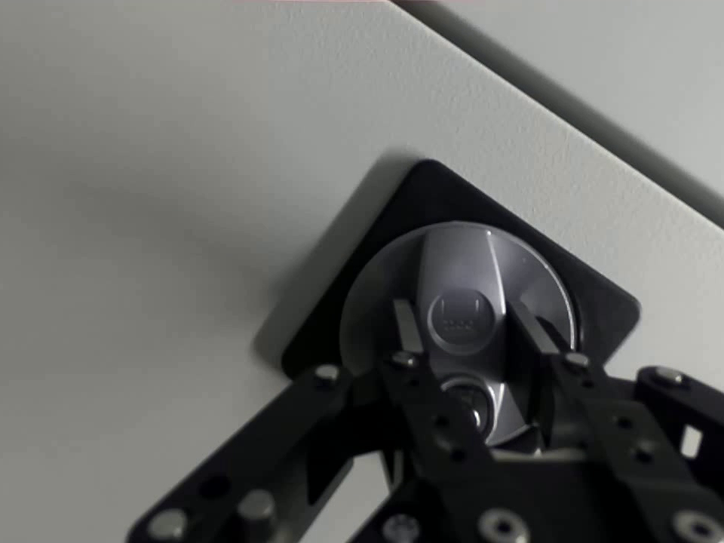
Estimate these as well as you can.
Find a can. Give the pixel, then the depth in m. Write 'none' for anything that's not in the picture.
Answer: none
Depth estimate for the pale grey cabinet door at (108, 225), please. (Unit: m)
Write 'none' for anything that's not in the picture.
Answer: 0.17
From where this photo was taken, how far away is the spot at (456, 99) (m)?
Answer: 0.16
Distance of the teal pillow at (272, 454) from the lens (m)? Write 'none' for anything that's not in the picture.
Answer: none
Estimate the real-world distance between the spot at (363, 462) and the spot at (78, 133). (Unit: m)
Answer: 0.15
